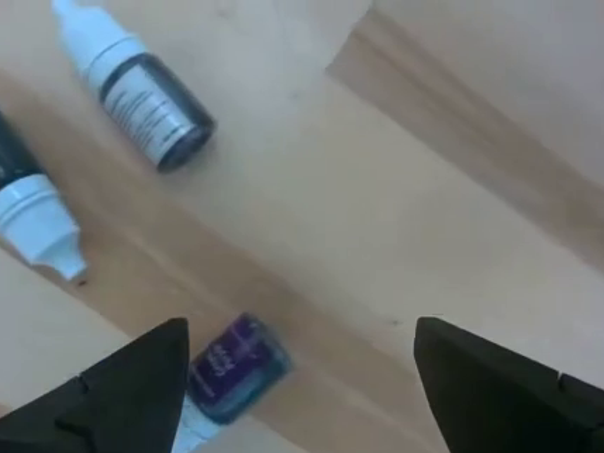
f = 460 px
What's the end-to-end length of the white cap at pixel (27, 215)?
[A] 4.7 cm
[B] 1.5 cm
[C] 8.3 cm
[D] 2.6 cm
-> D
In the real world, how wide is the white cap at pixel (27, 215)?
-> 1.5 cm
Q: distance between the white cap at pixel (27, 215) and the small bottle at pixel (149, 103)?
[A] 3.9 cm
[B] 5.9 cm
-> A
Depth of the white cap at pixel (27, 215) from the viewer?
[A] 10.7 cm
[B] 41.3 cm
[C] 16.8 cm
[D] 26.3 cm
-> A
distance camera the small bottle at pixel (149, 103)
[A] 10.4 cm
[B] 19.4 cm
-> A
